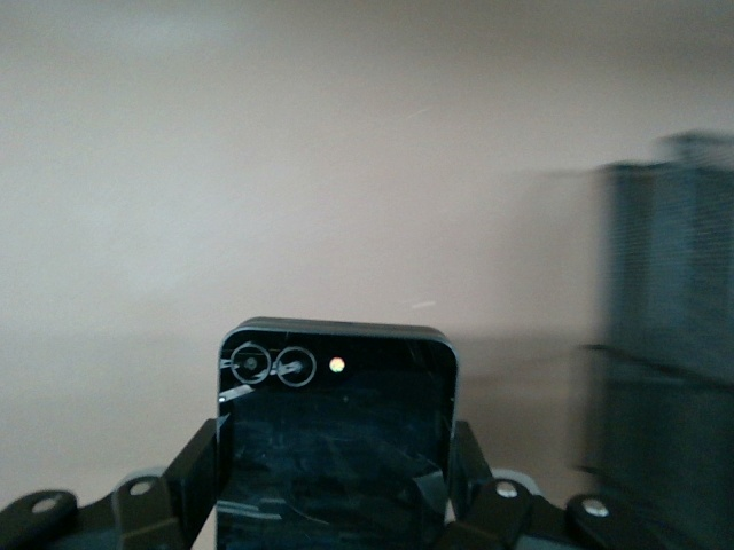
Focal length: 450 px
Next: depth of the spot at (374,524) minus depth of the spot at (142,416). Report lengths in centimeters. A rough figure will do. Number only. -17
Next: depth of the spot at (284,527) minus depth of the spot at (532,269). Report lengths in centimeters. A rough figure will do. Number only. -18
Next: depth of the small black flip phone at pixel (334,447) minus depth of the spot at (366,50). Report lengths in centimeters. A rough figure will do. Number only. -18
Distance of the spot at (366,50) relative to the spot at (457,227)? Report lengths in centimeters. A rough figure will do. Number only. 14
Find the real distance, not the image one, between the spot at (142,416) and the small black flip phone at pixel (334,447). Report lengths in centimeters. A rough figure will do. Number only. 23
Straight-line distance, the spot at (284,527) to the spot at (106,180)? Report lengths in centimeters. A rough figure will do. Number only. 27
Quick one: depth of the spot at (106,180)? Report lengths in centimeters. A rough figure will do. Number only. 30
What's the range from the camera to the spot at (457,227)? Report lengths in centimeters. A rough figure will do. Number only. 31
